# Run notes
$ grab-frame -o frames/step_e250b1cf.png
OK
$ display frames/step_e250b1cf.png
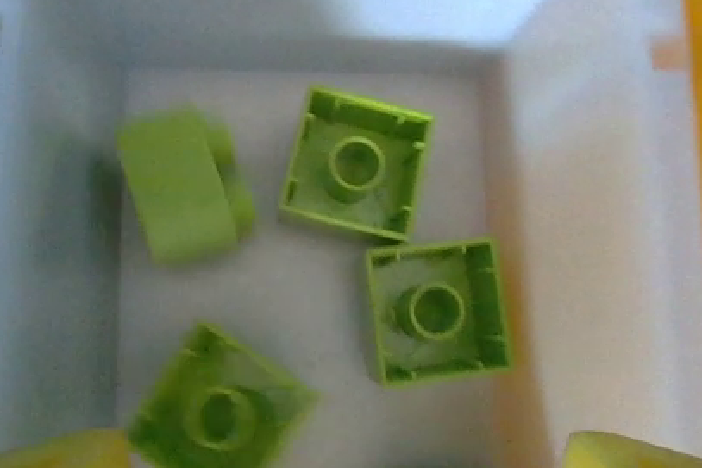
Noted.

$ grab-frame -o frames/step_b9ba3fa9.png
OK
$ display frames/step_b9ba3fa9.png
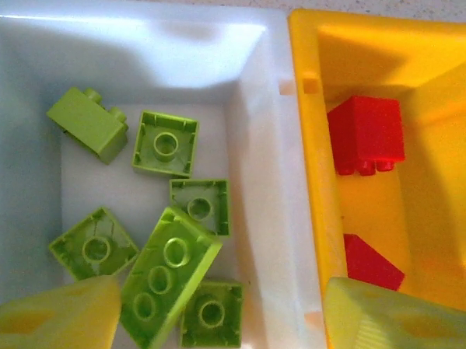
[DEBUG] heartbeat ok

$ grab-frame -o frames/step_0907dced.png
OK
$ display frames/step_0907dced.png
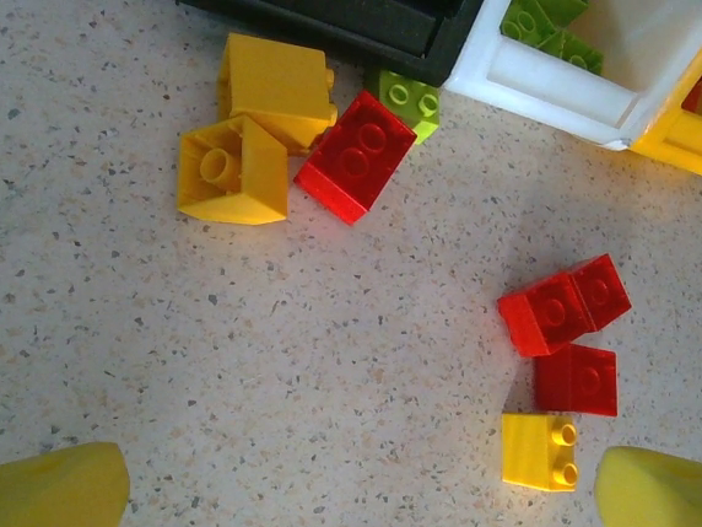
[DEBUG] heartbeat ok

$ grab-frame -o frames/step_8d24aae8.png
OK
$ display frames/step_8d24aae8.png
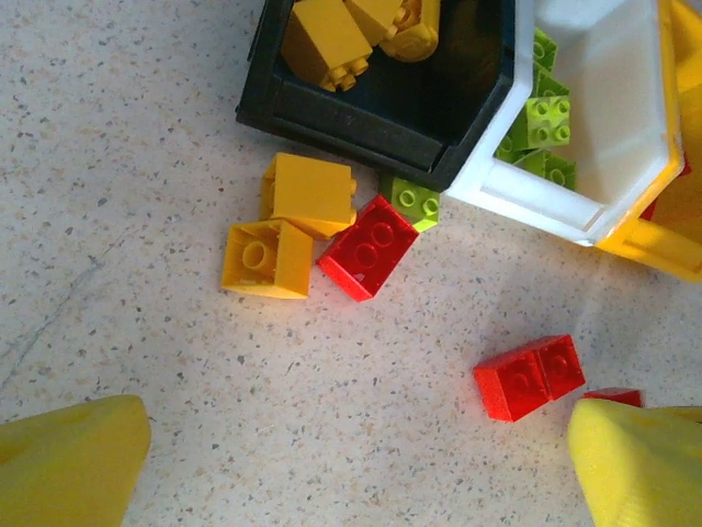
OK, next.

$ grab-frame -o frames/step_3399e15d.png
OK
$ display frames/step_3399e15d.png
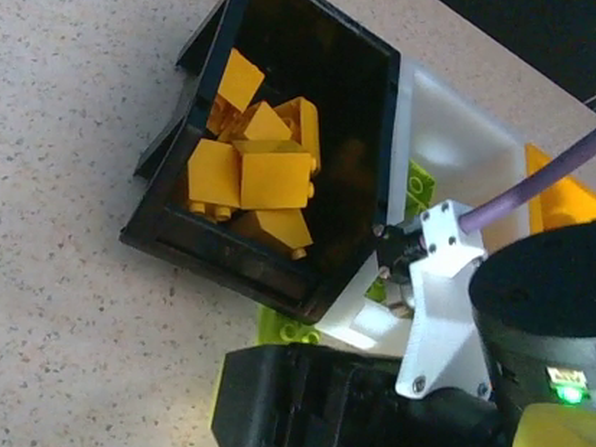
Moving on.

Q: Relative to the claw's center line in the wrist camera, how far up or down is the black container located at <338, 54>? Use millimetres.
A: 7 up
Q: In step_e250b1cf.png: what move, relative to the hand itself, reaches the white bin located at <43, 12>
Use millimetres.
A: 54 to the left, 51 up and 53 forward
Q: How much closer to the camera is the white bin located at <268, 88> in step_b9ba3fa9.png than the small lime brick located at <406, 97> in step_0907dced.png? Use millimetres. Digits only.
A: 94
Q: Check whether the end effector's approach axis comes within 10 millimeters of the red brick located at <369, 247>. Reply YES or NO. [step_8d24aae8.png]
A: NO
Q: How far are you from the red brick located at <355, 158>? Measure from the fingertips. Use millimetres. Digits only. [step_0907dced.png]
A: 140
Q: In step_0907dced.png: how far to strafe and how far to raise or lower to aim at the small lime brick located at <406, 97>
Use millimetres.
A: 20 to the right and 54 up
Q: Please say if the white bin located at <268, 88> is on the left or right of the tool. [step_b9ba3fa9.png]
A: right
